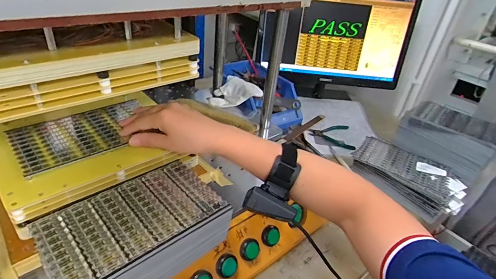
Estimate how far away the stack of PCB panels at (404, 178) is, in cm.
67.5
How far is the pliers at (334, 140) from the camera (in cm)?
84.6
